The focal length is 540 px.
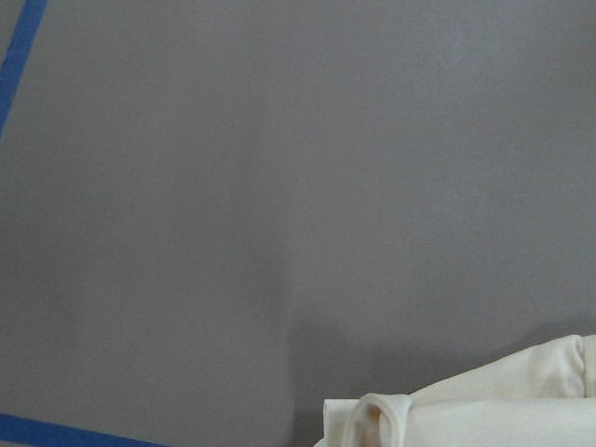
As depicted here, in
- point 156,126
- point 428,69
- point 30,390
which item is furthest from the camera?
point 428,69

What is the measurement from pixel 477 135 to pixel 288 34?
11.0 centimetres

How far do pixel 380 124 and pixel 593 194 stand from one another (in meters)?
0.117

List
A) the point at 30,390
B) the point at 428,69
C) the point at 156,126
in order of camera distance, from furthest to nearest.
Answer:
1. the point at 428,69
2. the point at 156,126
3. the point at 30,390

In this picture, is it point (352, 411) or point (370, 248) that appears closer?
point (352, 411)

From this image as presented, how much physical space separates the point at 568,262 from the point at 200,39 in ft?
0.702

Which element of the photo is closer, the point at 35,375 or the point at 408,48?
the point at 35,375

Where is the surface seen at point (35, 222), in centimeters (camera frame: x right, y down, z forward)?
(-11.5, -0.1, 23.4)

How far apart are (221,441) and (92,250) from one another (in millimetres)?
99

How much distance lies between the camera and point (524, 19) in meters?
0.304

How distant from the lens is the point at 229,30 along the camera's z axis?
0.271 m

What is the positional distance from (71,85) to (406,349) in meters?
0.198

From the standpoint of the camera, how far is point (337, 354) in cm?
24.5

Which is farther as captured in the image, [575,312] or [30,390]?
[575,312]

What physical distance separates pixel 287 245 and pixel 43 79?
5.41 inches

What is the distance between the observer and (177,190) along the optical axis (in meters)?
0.249

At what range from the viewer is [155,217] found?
9.61 inches

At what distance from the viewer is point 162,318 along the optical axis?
235 millimetres

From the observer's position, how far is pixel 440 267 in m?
0.263

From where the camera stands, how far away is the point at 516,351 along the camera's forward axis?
26.1 cm

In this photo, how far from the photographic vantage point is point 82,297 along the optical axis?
231mm

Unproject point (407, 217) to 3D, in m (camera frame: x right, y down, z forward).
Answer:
(0.053, -0.003, 0.266)

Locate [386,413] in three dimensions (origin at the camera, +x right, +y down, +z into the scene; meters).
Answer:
(0.036, 0.077, 0.220)
